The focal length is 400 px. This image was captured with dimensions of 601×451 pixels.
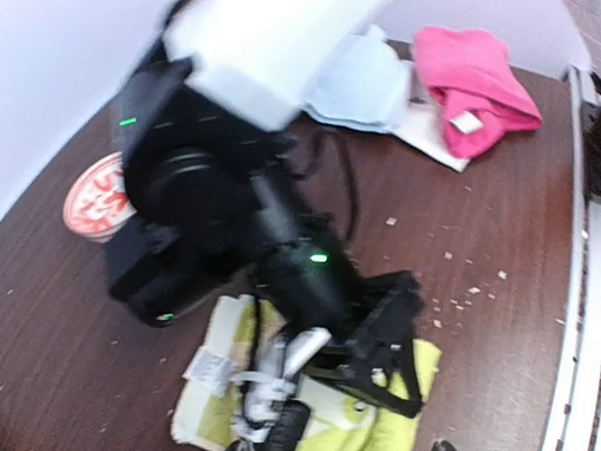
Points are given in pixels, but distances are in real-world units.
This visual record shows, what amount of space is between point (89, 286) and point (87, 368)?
0.09 meters

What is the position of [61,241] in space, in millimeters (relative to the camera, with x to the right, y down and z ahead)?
(-294, 14, 430)

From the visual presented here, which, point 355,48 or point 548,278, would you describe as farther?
point 355,48

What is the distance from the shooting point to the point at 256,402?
0.19 metres

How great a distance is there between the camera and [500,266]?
1.071 ft

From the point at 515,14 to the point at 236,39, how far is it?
1.967ft

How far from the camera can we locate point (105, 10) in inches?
22.75

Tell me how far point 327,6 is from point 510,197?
318 mm

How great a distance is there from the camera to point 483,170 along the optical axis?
1.309 ft

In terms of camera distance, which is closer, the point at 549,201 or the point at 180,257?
the point at 180,257

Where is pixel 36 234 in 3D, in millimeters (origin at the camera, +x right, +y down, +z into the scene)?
(-351, 5, 449)

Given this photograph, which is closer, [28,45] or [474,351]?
[474,351]

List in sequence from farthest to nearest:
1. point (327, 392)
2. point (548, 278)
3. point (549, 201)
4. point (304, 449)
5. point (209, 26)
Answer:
point (549, 201) → point (548, 278) → point (327, 392) → point (304, 449) → point (209, 26)

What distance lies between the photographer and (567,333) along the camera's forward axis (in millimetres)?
276

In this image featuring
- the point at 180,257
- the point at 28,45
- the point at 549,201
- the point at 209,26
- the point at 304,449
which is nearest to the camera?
the point at 209,26

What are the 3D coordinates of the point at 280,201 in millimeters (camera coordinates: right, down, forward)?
(-11, -13, 217)

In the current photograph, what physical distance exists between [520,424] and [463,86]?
1.168 ft

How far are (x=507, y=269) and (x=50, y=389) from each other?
45.2cm

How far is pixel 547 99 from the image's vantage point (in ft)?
1.53

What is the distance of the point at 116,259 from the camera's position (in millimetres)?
216

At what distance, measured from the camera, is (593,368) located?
251 mm

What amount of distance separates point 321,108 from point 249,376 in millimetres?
349

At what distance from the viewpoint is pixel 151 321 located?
0.23 m
